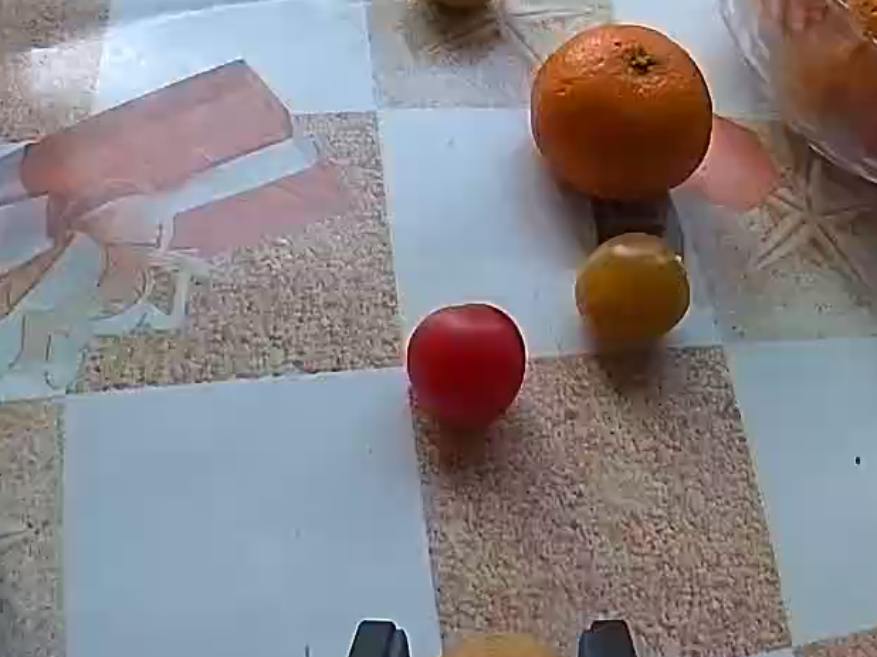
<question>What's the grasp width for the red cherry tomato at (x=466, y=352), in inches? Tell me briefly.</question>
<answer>The width across the red cherry tomato at (x=466, y=352) works out to 0.8 in.</answer>
